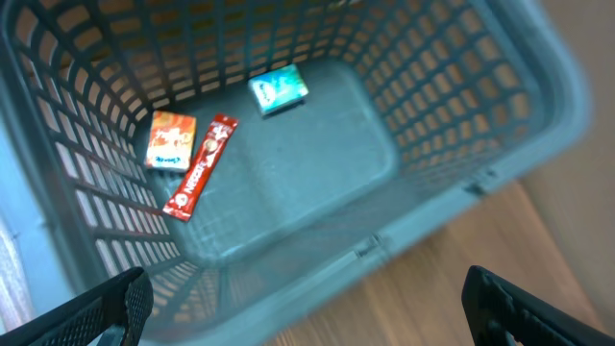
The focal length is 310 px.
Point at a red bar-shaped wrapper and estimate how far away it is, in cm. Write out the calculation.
Pixel: (180, 206)
Edge pixels: (175, 216), (225, 117)
Span in pixels = √((225 - 175)² + (216 - 117)²) = 111 px
Real span ≈ 15.2 cm
Distance from the camera = focal length × real span / span in pixels = 310 × 15.2 / 111 = 42.5 cm
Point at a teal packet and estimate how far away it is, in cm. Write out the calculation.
Pixel: (279, 86)
Edge pixels: (256, 97), (302, 78)
Span in pixels = √((302 - 256)² + (97 - 78)²) = 50 px
Real span ≈ 7.6 cm
Distance from the camera = focal length × real span / span in pixels = 310 × 7.6 / 50 = 47.1 cm
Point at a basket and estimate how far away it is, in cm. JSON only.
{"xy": [447, 102], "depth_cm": 38.7}
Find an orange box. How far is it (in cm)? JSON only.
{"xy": [174, 126], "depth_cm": 40.3}
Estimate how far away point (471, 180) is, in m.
0.23
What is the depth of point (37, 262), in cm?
15.9
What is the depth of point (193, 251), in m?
0.40
